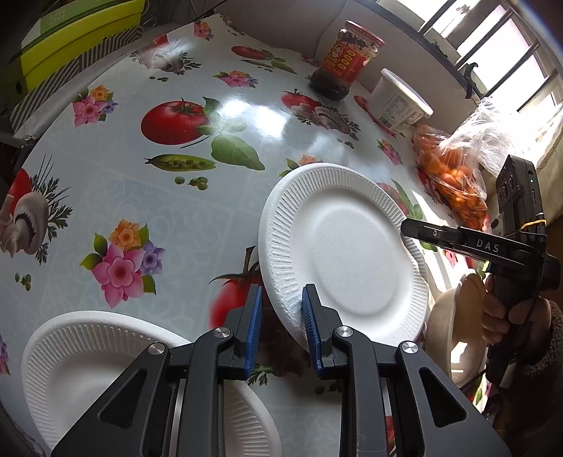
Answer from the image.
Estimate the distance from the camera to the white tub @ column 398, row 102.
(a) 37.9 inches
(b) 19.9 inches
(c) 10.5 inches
c

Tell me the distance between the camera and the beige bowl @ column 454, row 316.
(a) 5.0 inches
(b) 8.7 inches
a

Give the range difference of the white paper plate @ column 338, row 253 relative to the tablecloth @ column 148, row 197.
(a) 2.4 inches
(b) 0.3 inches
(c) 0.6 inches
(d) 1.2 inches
d

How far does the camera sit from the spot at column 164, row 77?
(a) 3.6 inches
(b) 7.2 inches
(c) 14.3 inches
b

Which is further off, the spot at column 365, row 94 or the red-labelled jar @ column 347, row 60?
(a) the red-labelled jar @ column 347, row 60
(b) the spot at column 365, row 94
b

